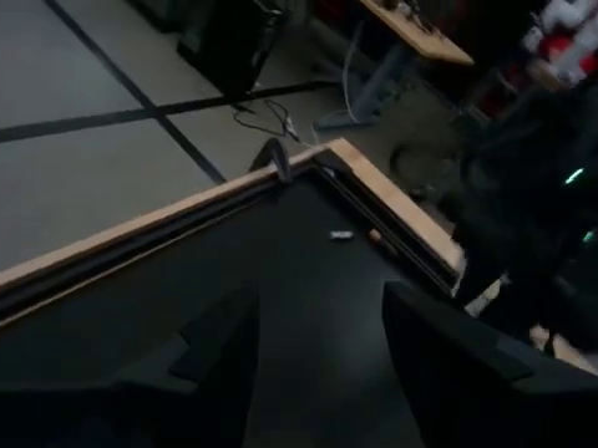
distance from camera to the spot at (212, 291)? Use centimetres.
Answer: 41.8 cm
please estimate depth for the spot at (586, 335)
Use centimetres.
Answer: 29.6 cm
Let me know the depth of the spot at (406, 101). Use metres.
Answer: 3.776 m
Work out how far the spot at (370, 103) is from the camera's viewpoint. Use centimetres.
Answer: 294.0 cm
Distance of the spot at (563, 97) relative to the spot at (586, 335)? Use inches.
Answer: 6.6 in
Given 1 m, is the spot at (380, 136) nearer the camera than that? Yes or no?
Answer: no
